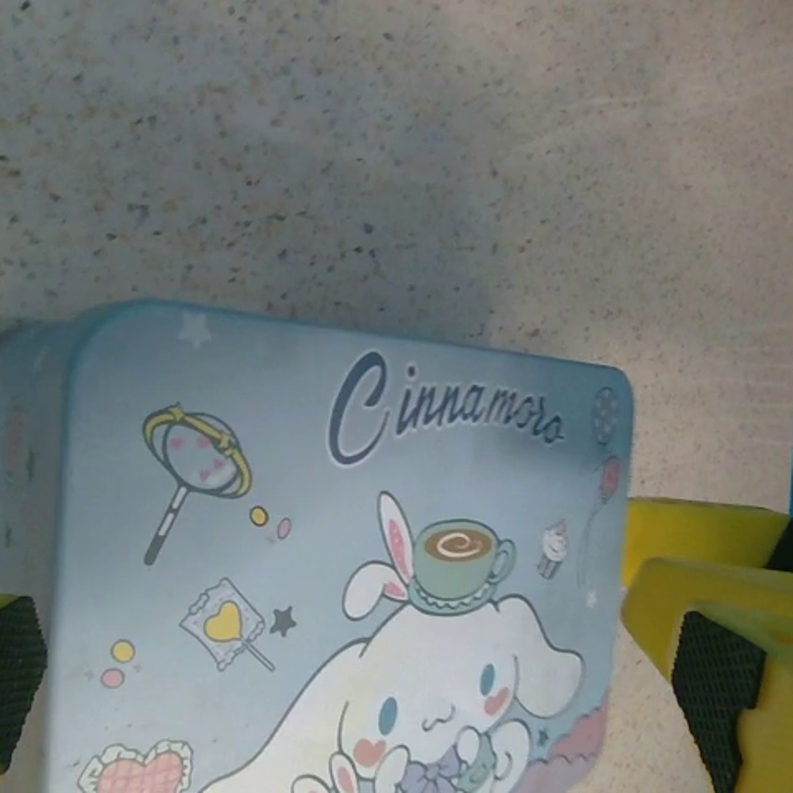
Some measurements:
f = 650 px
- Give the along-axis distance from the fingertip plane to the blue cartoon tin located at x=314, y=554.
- 2.8cm
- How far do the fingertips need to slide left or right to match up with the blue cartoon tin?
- 0.7cm left
